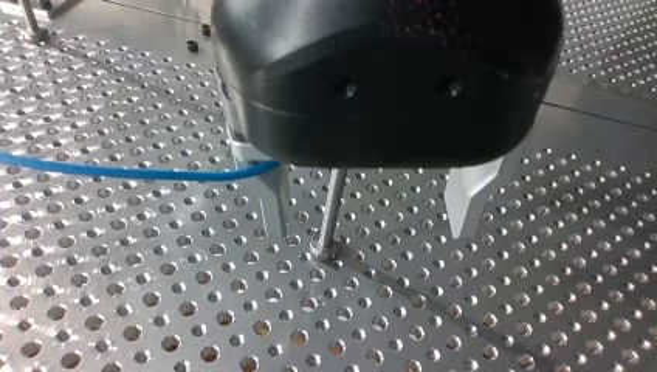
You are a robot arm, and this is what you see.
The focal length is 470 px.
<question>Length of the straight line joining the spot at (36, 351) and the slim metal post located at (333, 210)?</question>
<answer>approx. 0.161 m</answer>
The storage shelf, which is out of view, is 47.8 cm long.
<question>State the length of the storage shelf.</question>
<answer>The storage shelf is 47.8 cm long.</answer>
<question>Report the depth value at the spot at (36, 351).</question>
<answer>approx. 0.227 m</answer>
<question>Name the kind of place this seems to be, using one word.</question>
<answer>Workshop</answer>
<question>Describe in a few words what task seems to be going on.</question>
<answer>Gripper positioning around a post</answer>
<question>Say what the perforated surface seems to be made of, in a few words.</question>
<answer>Bare silvery metal</answer>
